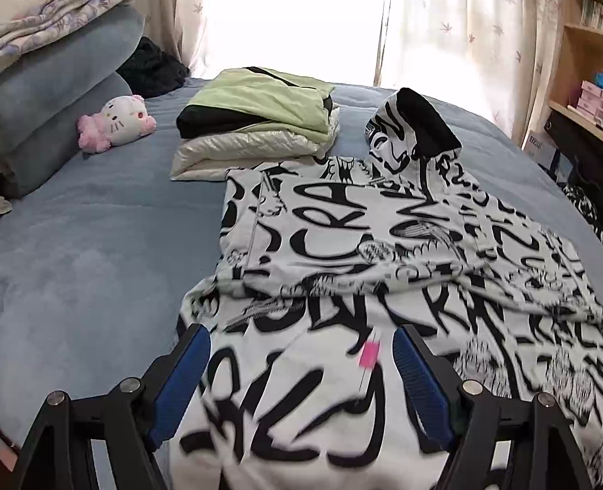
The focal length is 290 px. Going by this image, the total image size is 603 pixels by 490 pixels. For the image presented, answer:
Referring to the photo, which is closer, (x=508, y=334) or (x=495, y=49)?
(x=508, y=334)

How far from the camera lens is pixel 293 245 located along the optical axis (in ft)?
1.176

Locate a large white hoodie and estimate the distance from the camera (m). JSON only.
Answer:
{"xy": [392, 265], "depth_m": 0.318}

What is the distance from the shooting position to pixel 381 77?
118.6 cm

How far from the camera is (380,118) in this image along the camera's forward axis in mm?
608

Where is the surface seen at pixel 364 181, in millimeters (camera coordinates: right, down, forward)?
(115, -117, 503)

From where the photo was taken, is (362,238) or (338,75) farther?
(338,75)

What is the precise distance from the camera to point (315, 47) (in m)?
1.107

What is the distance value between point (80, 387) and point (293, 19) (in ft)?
4.789

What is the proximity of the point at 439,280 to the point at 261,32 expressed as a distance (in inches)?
52.93

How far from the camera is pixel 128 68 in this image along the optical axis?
2.876ft

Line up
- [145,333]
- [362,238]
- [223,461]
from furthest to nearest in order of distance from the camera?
[362,238] > [145,333] > [223,461]

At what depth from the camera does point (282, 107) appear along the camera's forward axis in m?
0.445

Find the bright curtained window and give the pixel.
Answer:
(300, 1)

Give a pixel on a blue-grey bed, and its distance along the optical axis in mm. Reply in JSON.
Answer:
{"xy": [69, 265], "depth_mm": 308}

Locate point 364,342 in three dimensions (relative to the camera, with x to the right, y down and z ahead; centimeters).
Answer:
(6.0, 9.2, 25.4)

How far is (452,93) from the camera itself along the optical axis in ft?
3.625

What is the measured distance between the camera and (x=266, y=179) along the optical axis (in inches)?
16.64

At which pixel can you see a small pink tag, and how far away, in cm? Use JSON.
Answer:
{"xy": [369, 353], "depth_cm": 24.0}

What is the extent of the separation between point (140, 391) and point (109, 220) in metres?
0.433

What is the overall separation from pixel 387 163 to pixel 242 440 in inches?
20.05
